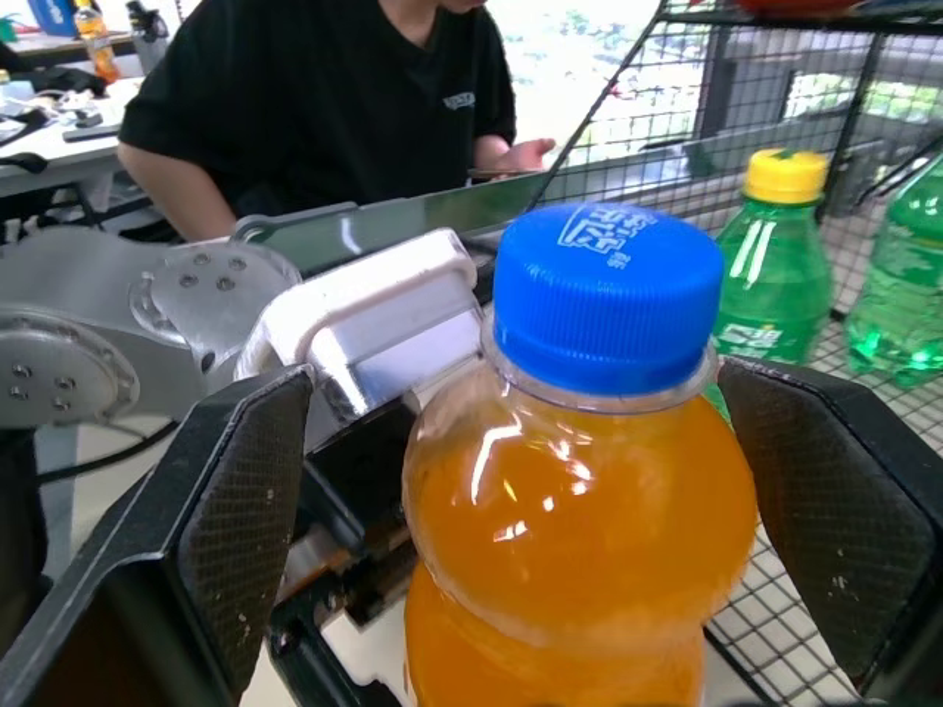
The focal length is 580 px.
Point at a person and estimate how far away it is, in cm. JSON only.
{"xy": [326, 89], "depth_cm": 77.6}
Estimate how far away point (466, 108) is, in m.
0.879
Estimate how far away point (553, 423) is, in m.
0.075
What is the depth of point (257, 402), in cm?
7.6
